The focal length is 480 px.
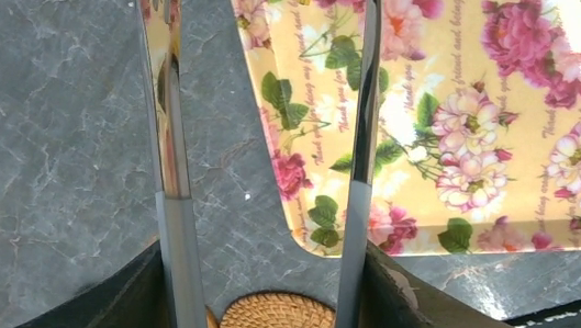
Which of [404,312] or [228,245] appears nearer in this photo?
[404,312]

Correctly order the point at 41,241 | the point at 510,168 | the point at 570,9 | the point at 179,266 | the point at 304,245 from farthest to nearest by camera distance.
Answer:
the point at 41,241 > the point at 304,245 > the point at 510,168 > the point at 570,9 > the point at 179,266

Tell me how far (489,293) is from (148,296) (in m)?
0.261

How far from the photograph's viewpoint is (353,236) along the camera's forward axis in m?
0.124

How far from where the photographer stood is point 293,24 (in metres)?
0.244

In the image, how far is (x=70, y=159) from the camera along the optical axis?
31.8 cm

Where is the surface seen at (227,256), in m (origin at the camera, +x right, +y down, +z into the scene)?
(-0.045, 0.066, 0.333)

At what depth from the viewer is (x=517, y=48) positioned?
0.228 meters

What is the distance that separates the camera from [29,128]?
0.312m

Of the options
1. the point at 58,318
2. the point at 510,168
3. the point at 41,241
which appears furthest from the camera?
the point at 41,241

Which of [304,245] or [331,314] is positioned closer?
[304,245]

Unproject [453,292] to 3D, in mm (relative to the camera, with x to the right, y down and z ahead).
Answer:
(105, 84, 310)

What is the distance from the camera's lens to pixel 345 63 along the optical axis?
247mm

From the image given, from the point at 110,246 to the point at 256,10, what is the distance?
0.215 meters

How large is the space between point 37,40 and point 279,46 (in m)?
0.148

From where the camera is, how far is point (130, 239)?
34.4 cm

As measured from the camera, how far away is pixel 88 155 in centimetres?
31.3

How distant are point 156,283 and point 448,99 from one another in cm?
18.5

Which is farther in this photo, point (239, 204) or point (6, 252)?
point (6, 252)

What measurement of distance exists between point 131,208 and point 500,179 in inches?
9.32

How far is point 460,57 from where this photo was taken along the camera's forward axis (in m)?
0.235

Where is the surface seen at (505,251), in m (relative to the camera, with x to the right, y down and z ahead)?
(0.119, 0.049, 0.267)

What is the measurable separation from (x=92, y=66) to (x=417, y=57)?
0.608 feet
